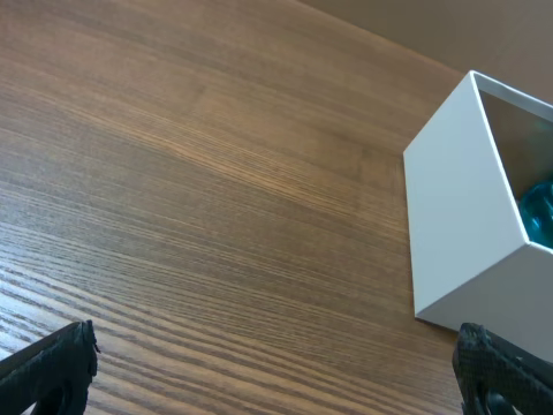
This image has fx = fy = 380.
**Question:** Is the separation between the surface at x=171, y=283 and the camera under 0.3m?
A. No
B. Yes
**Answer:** B.

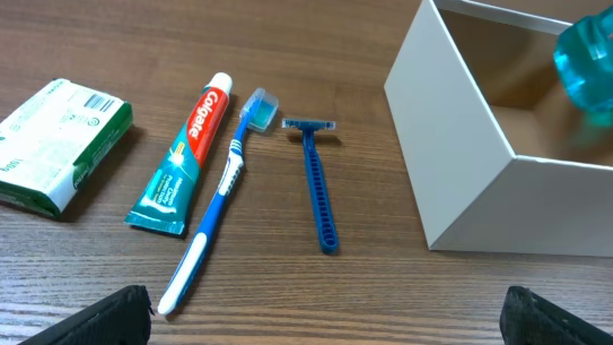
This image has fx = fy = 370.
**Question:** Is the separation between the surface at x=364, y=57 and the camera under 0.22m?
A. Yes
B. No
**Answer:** B.

